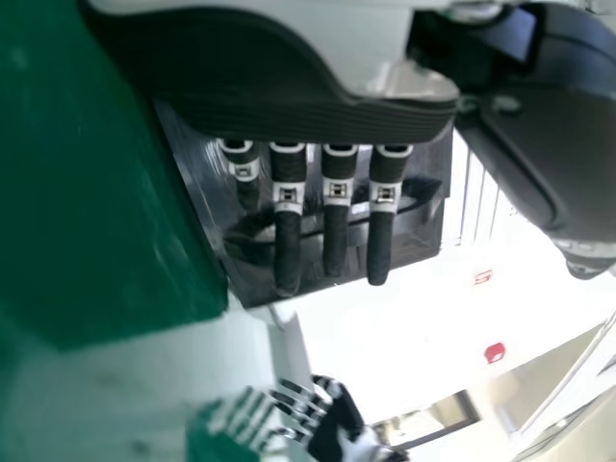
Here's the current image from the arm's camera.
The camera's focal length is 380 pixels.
Q: which is deeper the spot at (209, 385) or the spot at (119, 242)
Use a full sentence.
A: Between the spot at (209, 385) and the spot at (119, 242), the greater distance from the camera belongs to the spot at (209, 385).
Q: Which one's further back, the spot at (288, 404) or the spot at (150, 319)? Use a full sentence.
A: Comparing the spot at (288, 404) with the spot at (150, 319), the object at greater depth is the spot at (288, 404).
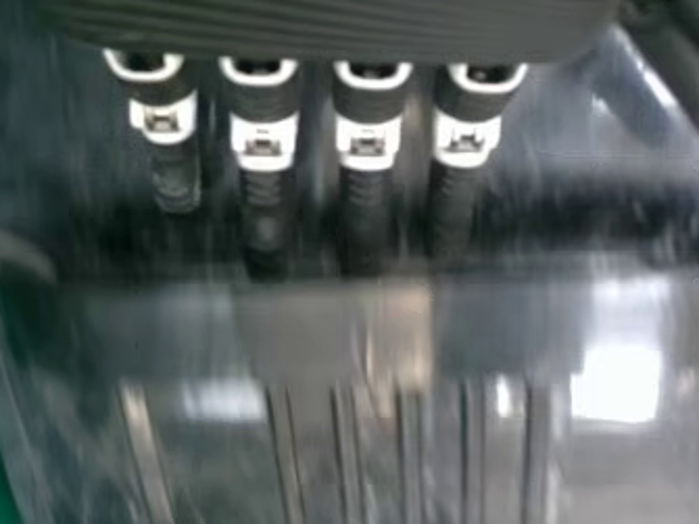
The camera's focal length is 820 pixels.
Q: which is deeper the spot at (107, 113) or the spot at (28, 416)
Use a full sentence.
A: Between the spot at (107, 113) and the spot at (28, 416), the greater distance from the camera belongs to the spot at (28, 416).
Q: Which one's further back, the spot at (128, 481) or the spot at (34, 63)? Use a full sentence.
A: Comparing the spot at (128, 481) with the spot at (34, 63), the object at greater depth is the spot at (128, 481).
